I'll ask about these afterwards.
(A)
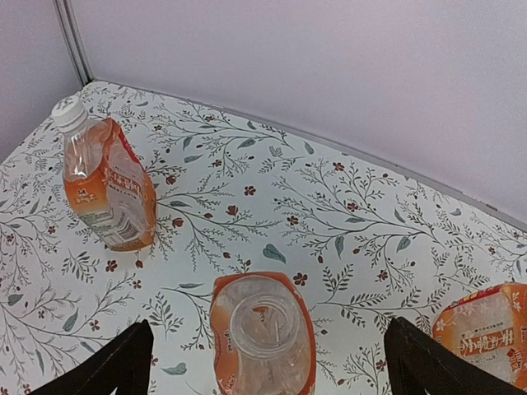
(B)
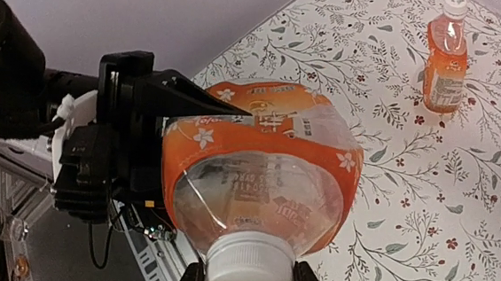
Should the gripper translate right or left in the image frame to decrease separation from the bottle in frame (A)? Left.
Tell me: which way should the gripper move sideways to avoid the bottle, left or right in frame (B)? Left.
